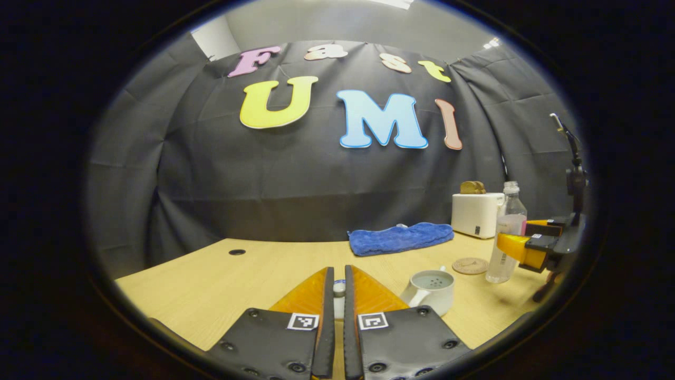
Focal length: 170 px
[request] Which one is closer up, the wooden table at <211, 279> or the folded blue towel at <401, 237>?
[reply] the wooden table
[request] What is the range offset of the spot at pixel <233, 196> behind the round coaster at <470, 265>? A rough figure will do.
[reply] 305 millimeters
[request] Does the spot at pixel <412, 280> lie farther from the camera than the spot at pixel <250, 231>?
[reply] no
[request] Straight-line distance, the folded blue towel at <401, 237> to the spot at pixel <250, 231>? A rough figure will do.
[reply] 572 millimeters
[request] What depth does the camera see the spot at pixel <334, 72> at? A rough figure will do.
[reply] 642 millimeters
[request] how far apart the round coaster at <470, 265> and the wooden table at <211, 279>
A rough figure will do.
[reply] 583 millimeters
